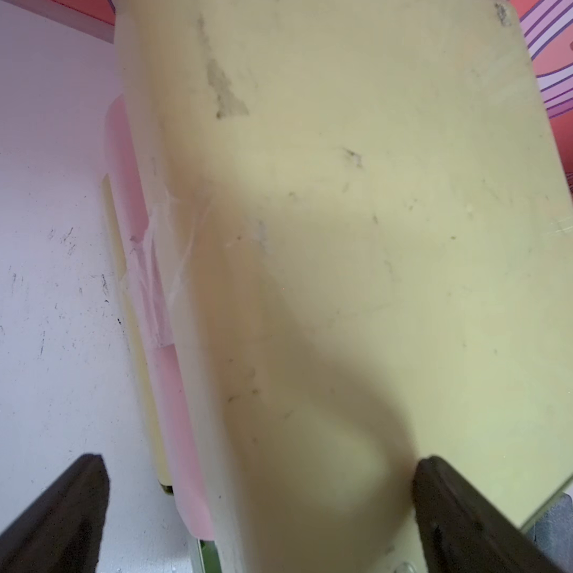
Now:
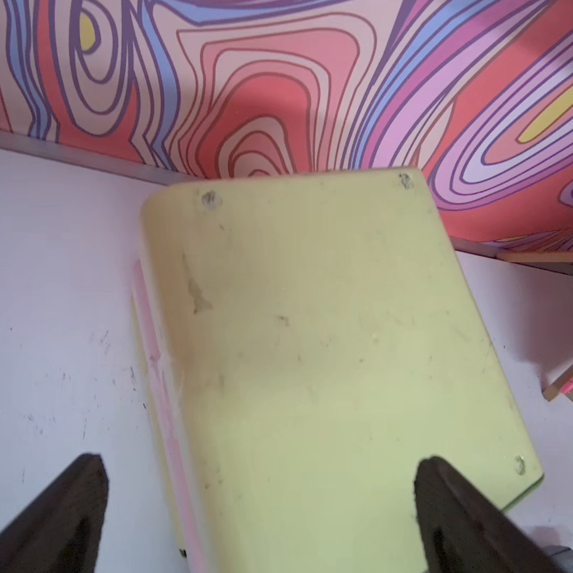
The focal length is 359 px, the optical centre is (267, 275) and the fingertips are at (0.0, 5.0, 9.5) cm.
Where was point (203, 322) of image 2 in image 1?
[232, 134]
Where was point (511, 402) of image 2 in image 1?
out of view
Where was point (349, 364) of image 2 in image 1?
[439, 240]
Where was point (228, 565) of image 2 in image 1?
[261, 513]
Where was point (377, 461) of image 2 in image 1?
[471, 378]
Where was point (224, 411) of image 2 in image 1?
[265, 279]
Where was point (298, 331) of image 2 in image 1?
[373, 180]
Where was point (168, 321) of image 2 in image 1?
[169, 134]
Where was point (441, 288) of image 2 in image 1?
[539, 165]
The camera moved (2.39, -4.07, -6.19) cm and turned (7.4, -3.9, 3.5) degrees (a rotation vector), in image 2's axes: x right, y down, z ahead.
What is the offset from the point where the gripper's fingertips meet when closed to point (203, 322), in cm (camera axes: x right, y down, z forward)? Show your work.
In image 1: (232, 134)
Lens distortion: small
With the camera's turn undone = (232, 134) rotated by (-7.4, 3.9, -3.5) degrees = (251, 187)
Parallax in y = 187 - 322 = -135 px
Pixels from centre = 187 - 275 = -88 px
Depth = (focal length × move down - pixels from centre × move ahead) / parallax = (359 × (-4.07) - (-88) × (-6.19)) / (-135) = (-1461.13 - 544.72) / (-135) = -2005.85 / (-135) = 14.9 cm
Right of the camera ≈ -2.7 cm
Down from the camera ≈ 1.8 cm
Offset = (right, down, depth) - fingertips = (-2.7, 1.8, 14.9) - (0.0, 5.0, 9.5) = (-2.7, -3.2, 5.4) cm
Between the fingers? no
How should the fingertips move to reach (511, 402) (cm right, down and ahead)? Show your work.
In image 1: out of view, so can't triangulate
Depth by eye ≈ 21.3 cm
Right of the camera ≈ 14.5 cm
Down from the camera ≈ 7.1 cm
Offset = (right, down, depth) - fingertips = (14.5, 7.1, 21.3) - (0.0, 5.0, 9.5) = (14.5, 2.1, 11.8) cm
Between the fingers? no
